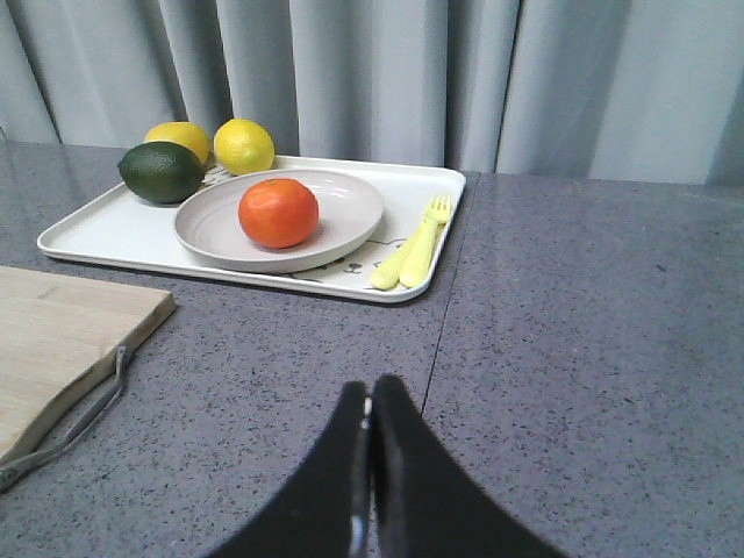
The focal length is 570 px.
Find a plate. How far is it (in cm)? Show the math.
Pixel: (207, 227)
Edge pixels: (174, 221), (379, 221)
Size in pixels = 379 - 174 = 205 px
Real size ≈ 19.3 cm
Depth = focal length · real size / size in pixels = 570 · 19.3 / 205 = 53.7 cm
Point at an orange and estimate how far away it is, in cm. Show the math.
Pixel: (277, 209)
Edge pixels: (238, 213), (319, 213)
Size in pixels = 319 - 238 = 81 px
Real size ≈ 7.1 cm
Depth = focal length · real size / size in pixels = 570 · 7.1 / 81 = 50.0 cm
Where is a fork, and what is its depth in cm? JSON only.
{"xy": [437, 214], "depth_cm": 56.4}
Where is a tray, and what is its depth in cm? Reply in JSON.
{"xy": [120, 231], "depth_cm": 57.8}
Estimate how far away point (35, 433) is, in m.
0.339
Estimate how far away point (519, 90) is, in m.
0.635
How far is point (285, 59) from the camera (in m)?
0.720
